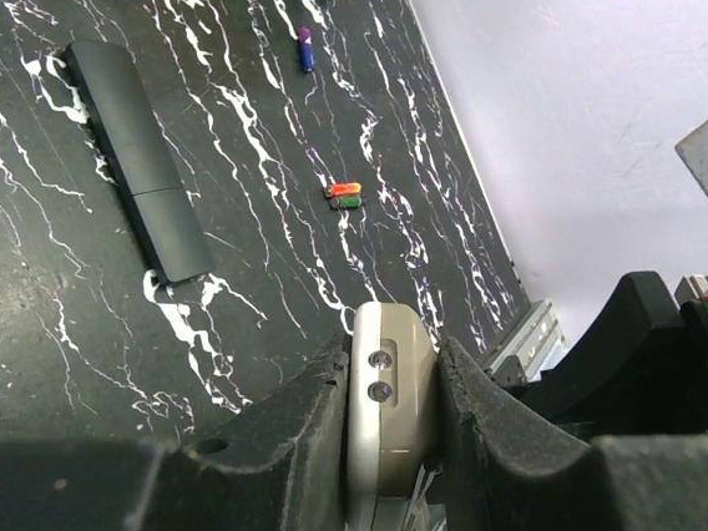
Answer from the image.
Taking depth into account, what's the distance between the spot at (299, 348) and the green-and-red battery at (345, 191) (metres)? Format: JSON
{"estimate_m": 0.16}

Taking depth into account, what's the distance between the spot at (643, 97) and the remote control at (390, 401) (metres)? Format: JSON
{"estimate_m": 0.71}

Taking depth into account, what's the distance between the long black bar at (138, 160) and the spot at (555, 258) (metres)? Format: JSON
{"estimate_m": 0.64}

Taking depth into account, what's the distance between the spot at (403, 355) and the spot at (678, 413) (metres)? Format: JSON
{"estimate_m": 0.09}

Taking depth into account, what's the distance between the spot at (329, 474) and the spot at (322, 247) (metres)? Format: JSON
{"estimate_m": 0.37}

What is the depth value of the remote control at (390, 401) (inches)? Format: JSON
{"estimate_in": 5}

